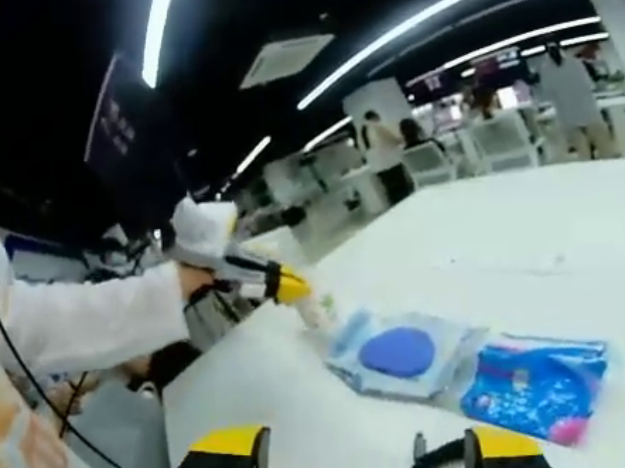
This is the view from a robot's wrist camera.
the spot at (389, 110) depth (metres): 4.59
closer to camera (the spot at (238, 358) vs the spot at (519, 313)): spot at (519, 313)
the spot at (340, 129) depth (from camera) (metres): 5.02
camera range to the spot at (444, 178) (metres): 2.72
